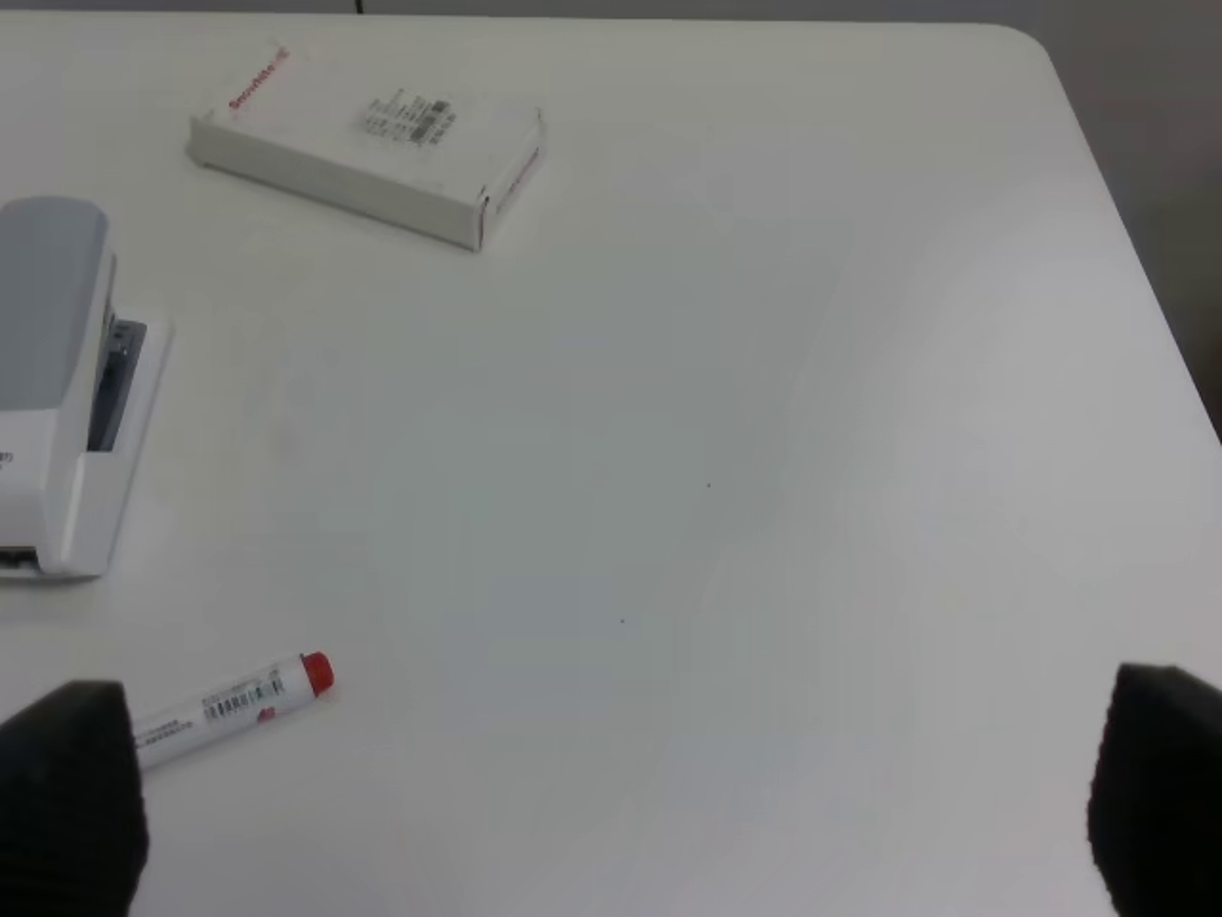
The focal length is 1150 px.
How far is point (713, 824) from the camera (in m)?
0.380
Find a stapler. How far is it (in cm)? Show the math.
Location: (60, 411)
Opposite edges: (85, 201), (85, 577)
Apparent size = 577 − 201 = 376 px
Real size ≈ 13.8 cm
Depth = focal length × real size / apparent size = 1150 × 13.8 / 376 = 42.2 cm
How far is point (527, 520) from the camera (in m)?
0.448
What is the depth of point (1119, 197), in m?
0.902
